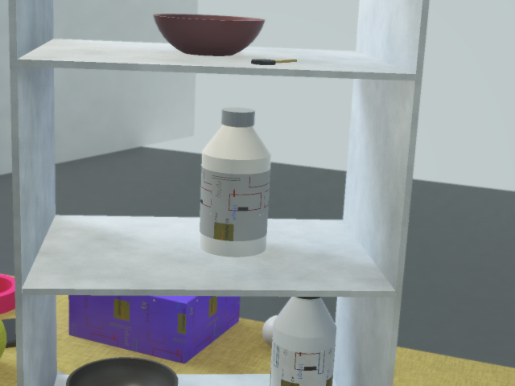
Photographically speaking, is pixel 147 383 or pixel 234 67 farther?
pixel 147 383

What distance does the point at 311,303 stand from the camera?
793 millimetres

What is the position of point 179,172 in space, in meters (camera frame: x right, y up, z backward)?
(-0.468, 0.122, -5.051)

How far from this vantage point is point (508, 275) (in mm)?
3495

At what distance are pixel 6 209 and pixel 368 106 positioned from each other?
355.0 cm

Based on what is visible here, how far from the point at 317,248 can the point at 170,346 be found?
25.6 cm

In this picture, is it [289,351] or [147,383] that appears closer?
[289,351]

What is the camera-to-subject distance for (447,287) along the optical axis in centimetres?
331.7

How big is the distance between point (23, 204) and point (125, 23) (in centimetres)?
493.4

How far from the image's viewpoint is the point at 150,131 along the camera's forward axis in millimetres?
5825

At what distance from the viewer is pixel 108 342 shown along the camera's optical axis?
3.285 feet

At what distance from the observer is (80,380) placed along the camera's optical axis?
2.798 feet

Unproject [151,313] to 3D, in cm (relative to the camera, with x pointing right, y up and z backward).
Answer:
(-12.1, -13.7, -96.7)

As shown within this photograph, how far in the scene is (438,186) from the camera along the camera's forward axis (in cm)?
502.8

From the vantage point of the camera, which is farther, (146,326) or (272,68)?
(146,326)

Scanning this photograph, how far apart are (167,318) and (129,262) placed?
238 mm

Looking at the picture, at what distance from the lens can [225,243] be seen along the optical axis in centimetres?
76.1
